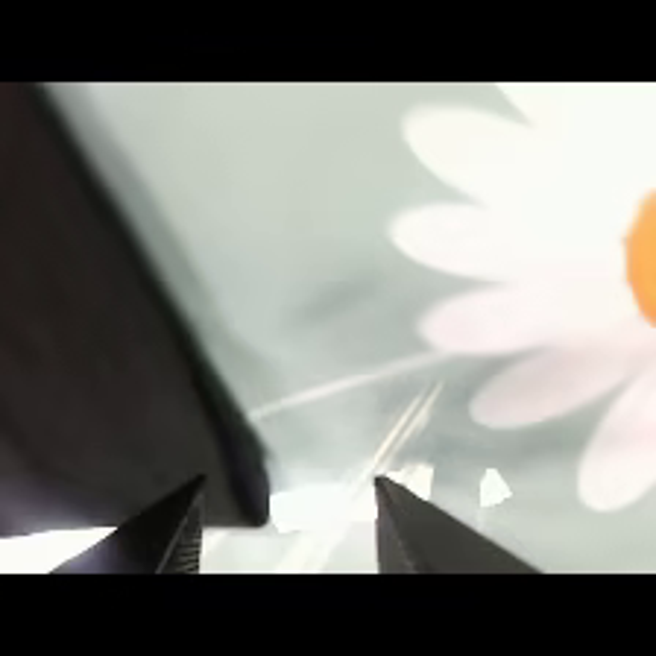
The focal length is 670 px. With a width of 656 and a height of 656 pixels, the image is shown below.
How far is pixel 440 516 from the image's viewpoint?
0.161 m

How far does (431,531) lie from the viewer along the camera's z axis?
0.152 metres

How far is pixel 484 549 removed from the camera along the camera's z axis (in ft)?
0.466

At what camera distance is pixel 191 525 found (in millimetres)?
173
